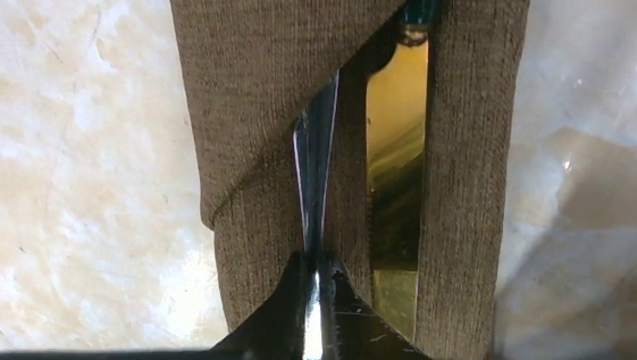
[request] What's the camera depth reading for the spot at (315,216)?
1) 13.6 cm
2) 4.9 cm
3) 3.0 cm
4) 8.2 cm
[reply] 1
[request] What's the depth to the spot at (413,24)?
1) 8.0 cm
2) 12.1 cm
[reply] 2
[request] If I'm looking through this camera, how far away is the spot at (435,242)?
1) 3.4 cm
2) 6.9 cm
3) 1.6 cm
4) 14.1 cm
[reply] 4
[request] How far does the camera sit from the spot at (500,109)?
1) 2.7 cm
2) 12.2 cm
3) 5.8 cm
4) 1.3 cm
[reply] 2
